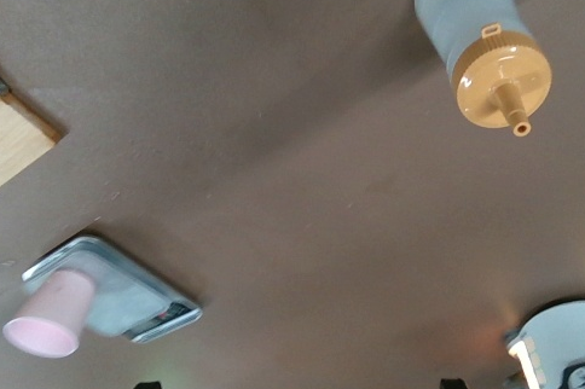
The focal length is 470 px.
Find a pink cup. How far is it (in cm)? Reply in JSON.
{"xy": [47, 325], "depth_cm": 53.1}
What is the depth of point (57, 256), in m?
0.58
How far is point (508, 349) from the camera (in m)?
0.74
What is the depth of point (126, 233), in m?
0.59
